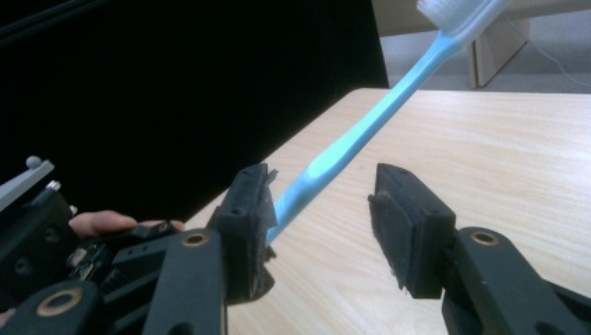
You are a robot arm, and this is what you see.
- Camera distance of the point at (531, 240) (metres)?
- 0.24 metres
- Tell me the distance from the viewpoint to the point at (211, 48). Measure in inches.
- 40 inches
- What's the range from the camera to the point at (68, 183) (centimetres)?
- 81 centimetres
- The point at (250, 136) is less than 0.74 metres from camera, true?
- no
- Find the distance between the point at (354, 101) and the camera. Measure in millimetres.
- 574 millimetres
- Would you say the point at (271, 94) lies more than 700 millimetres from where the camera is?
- yes
